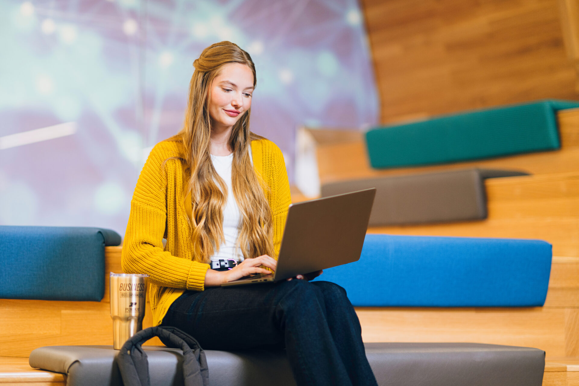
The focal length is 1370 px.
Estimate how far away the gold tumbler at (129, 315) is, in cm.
368.0
